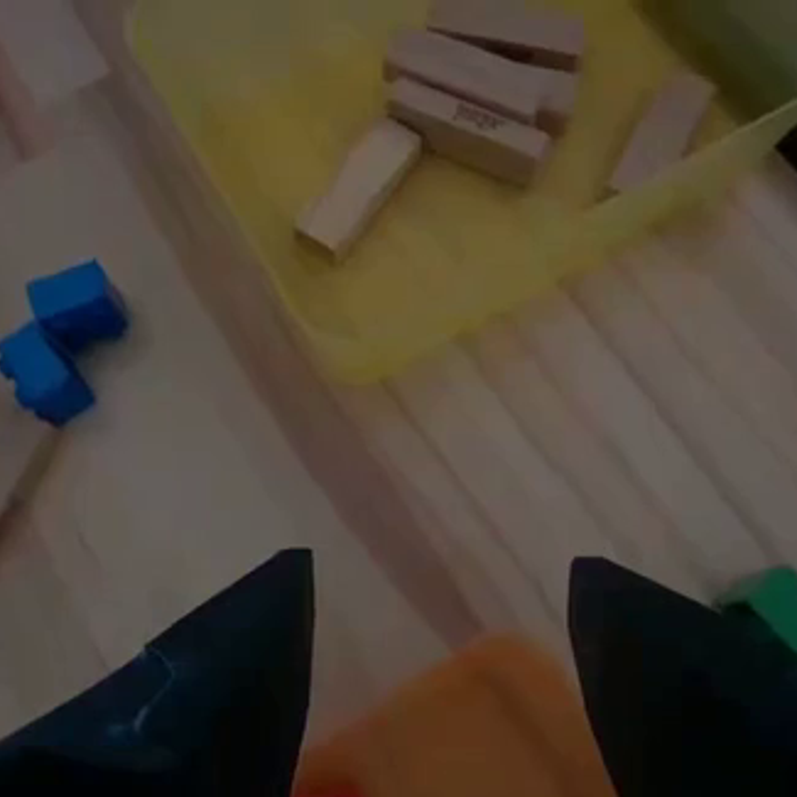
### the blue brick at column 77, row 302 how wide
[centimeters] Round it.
Approximately 3 cm.

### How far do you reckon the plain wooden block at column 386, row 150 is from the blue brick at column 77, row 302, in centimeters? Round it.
Approximately 16 cm.

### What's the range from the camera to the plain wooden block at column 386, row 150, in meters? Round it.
Approximately 0.37 m.

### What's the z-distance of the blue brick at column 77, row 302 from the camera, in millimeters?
Approximately 334 mm.

